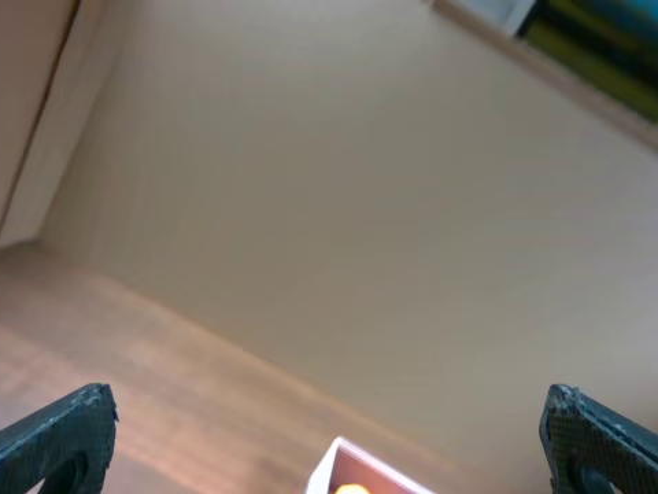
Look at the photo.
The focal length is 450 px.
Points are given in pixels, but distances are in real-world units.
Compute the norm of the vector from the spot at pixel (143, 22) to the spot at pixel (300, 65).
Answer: My estimate is 11.7 inches.
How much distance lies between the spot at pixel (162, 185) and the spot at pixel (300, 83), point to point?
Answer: My estimate is 13.3 inches.
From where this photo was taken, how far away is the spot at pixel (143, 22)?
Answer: 31.5 inches, roughly.
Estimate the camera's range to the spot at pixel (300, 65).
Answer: Around 31.2 inches.
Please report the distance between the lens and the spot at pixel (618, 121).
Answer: I'd say 30.2 inches.
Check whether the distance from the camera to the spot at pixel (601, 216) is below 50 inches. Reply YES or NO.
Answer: YES
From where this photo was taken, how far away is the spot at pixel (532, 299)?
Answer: The camera is 34.2 inches from the spot at pixel (532, 299).
